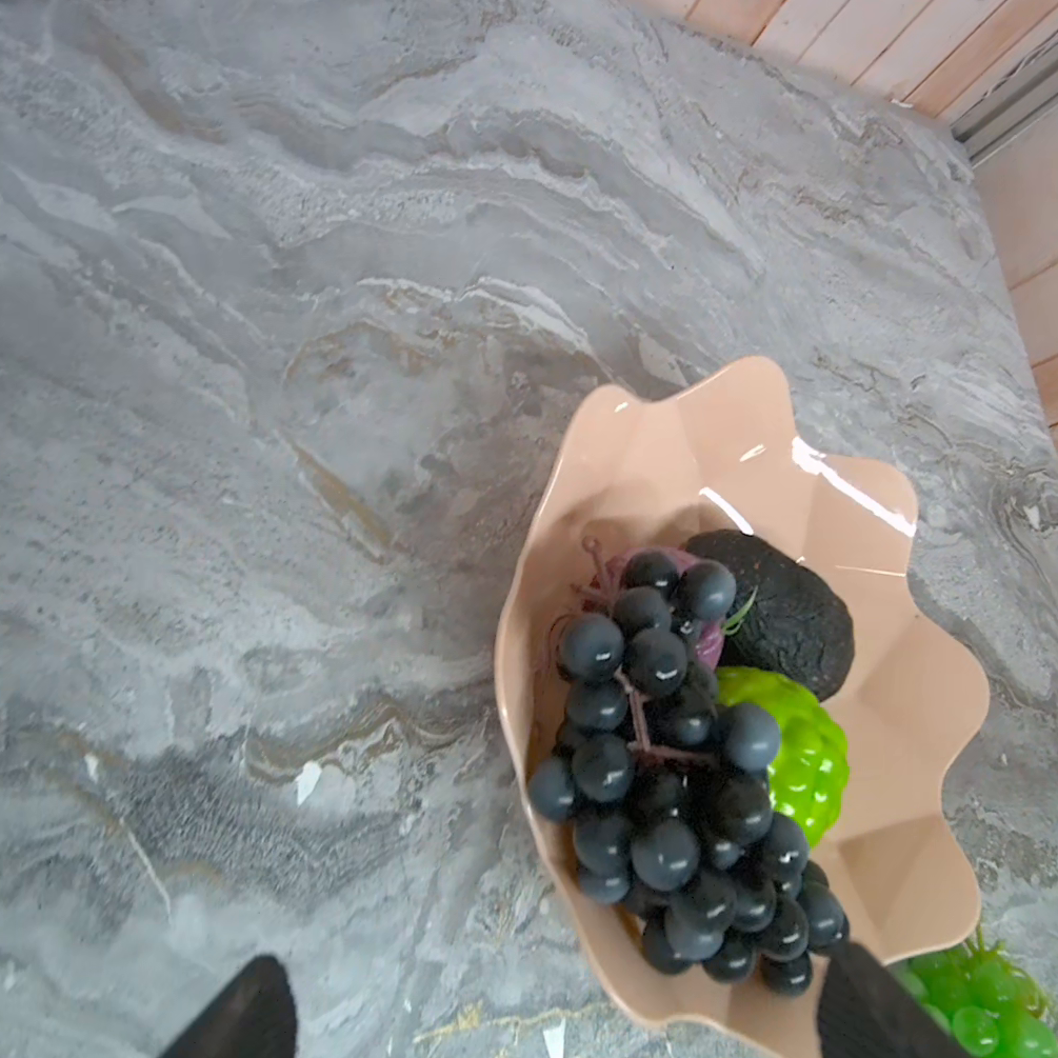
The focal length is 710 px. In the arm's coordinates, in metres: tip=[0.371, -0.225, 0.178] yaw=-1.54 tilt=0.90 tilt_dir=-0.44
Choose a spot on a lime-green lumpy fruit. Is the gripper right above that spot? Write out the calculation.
Lime-green lumpy fruit: pixel (811, 767)
Going straight down, the gripper lands at: (299, 895)
Error right in the picture ~ 0.156 m
Error up in the picture ~ 0.036 m
Picture right, in the arm's axes = (cos(yaw), sin(yaw)) = (cos(-1.54), sin(-1.54)) = (0.031, -1.000)
Picture up, in the arm's axes = (-sin(yaw), cos(yaw)) = (1.000, 0.031)
Move = error right * picture right + error up * picture up = 0.156 * (0.031, -1.000) + 0.036 * (1.000, 0.031) = (0.041, -0.155) m
Goal = tip + move = (0.371, -0.225) + (0.041, -0.155) = (0.412, -0.380) m
Distance to move = sqrt(0.041**2 + (-0.155)**2) = 0.160 m
Lined up (within 0.02 m)? 0.160 >= 0.02, so no
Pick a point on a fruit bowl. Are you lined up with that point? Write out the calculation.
Fruit bowl: pixel (684, 465)
Going straight down, the gripper lands at: (299, 895)
Error right in the picture ~ 0.141 m
Error up in the picture ~ 0.160 m
Picture right, in the arm's axes = (cos(yaw), sin(yaw)) = (cos(-1.54), sin(-1.54)) = (0.031, -1.000)
Picture up, in the arm's axes = (-sin(yaw), cos(yaw)) = (1.000, 0.031)
Move = error right * picture right + error up * picture up = 0.141 * (0.031, -1.000) + 0.160 * (1.000, 0.031) = (0.164, -0.136) m
Goal = tip + move = (0.371, -0.225) + (0.164, -0.136) = (0.535, -0.361) m
Distance to move = sqrt(0.164**2 + (-0.136)**2) = 0.213 m
Lined up (within 0.02 m)? 0.213 >= 0.02, so no
